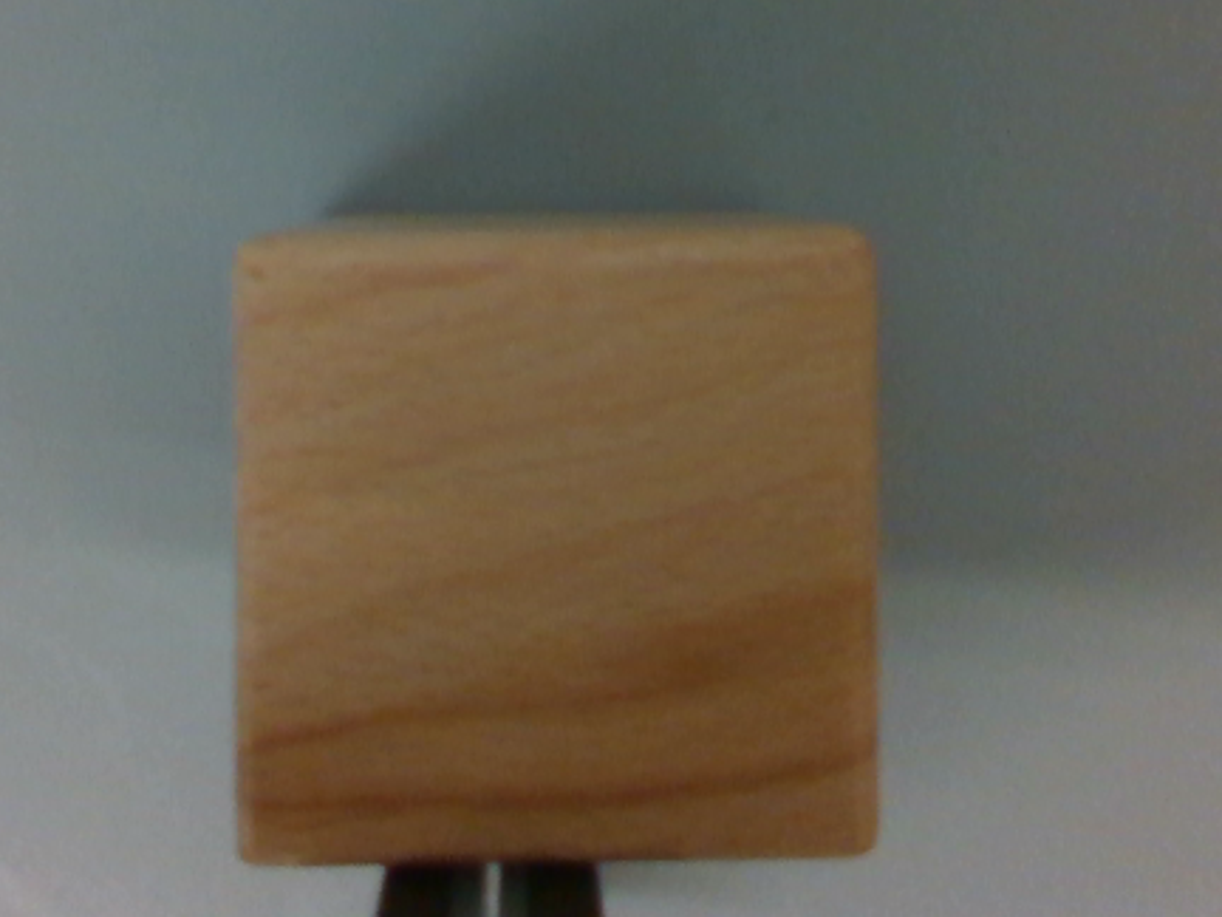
The width across the wooden cube works out to 42 mm.
The range from the camera to the wooden cube is 114 mm.
